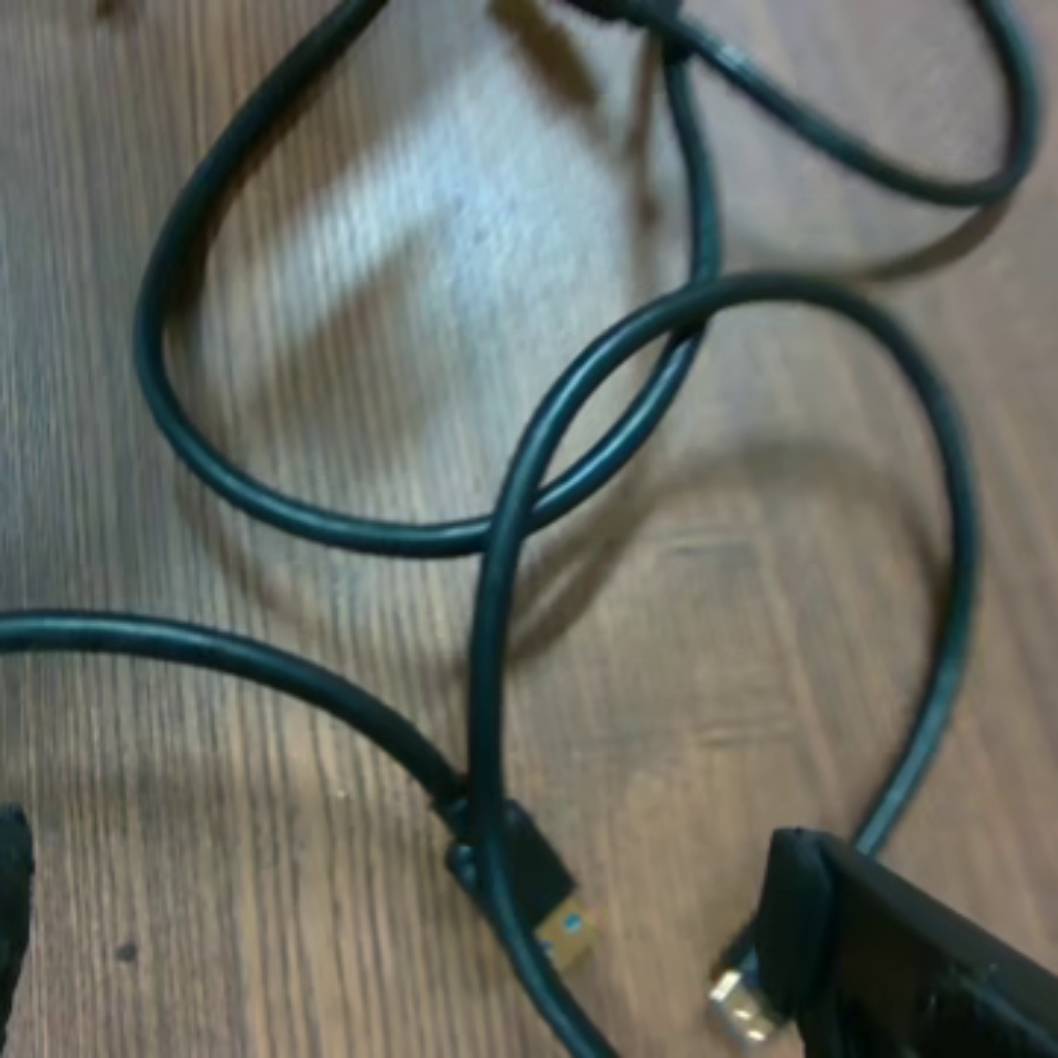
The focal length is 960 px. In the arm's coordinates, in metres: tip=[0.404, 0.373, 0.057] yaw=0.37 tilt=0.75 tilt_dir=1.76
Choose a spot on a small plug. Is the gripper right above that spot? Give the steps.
Small plug: at (553, 912)
Where the gripper would land: (345, 857)
Gap right in the image ~ 0.034 m
Gap up in the image ~ -0.009 m
Image right, in the arm's axes = (cos(yaw), sin(yaw)) = (cos(0.37), sin(0.37)) = (0.932, 0.362)
Image up, in the arm's axes = (-sin(yaw), cos(yaw)) = (-0.362, 0.932)
Move = gap right * image right + gap up * image up = 0.034 * (0.932, 0.362) + (-0.009) * (-0.362, 0.932) = (0.035, 0.004) m
Goal = tip + move = (0.404, 0.373) + (0.035, 0.004) = (0.439, 0.377) m
Length of the move = sqrt(0.035**2 + 0.004**2) = 0.035 m
Lined up (within 0.02 m)? 0.035 >= 0.02, so no
